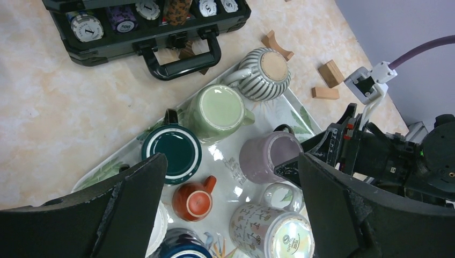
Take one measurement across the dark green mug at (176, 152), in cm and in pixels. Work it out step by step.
Physical span ≈ 8.0 cm
Edge pixels: (154, 130), (195, 172)
Span in the image = sqrt((195 - 154)^2 + (172 - 130)^2) = 59 px
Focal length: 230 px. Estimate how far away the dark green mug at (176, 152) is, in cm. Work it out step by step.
Depth = focal length * physical span / span in the image = 230 * 8.0 / 59 = 31.2 cm
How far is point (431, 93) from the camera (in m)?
0.651
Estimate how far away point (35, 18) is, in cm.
36.5
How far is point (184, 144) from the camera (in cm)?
32.3
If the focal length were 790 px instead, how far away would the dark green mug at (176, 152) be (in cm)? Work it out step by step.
Depth = focal length * physical span / span in the image = 790 * 8.0 / 59 = 107.1 cm
